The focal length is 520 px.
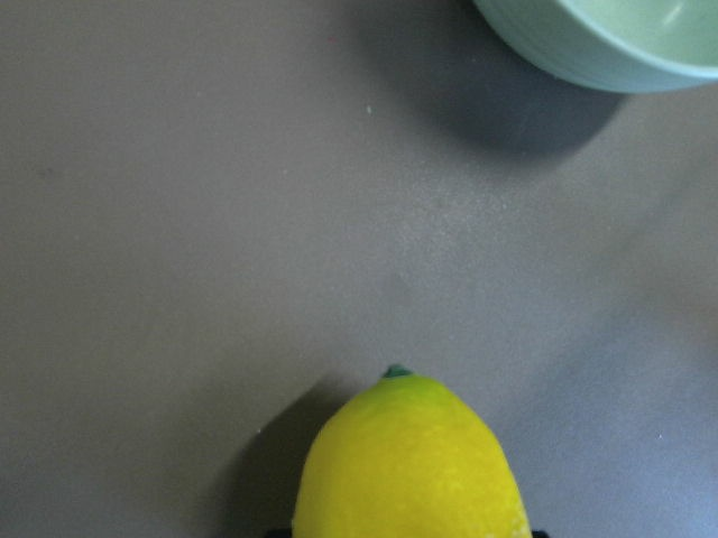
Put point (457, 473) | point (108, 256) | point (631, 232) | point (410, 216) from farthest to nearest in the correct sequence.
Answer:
point (631, 232), point (410, 216), point (108, 256), point (457, 473)

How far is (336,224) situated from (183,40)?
0.249ft

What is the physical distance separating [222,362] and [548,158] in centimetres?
13.8

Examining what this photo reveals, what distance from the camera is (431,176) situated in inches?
7.20

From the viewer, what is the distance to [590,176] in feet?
0.654

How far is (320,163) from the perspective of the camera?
17.3cm

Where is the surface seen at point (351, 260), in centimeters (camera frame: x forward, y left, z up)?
(17.3, 0.3, 0.2)

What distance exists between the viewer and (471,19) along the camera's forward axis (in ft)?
0.628

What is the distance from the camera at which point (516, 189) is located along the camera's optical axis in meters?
0.191

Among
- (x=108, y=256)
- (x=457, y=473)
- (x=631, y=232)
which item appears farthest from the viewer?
(x=631, y=232)

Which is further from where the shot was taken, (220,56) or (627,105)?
(627,105)

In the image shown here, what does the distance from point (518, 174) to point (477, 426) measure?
10.0 centimetres

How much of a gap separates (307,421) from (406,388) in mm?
45

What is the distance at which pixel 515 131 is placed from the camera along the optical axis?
19.3cm

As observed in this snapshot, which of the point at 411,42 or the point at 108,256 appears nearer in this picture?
the point at 108,256

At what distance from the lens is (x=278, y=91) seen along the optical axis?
0.171m

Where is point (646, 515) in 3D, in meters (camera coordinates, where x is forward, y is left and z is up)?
(0.195, -0.108, -0.093)

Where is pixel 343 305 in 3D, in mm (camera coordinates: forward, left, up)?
(171, 5, -13)

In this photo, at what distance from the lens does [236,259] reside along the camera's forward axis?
6.46 inches

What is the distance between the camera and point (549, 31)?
0.142m

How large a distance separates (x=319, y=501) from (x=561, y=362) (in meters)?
0.108

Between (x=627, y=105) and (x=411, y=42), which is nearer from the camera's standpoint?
(x=411, y=42)

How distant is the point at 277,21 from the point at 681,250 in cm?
17.7
